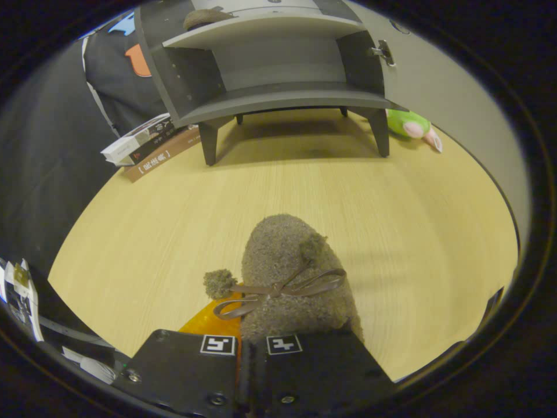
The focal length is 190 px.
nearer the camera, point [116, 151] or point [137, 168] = point [116, 151]
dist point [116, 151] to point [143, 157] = 1.3 inches
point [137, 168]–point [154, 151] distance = 1.1 inches
